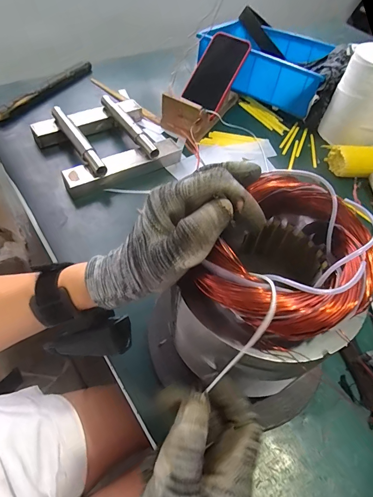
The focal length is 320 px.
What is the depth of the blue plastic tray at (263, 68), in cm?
70.2
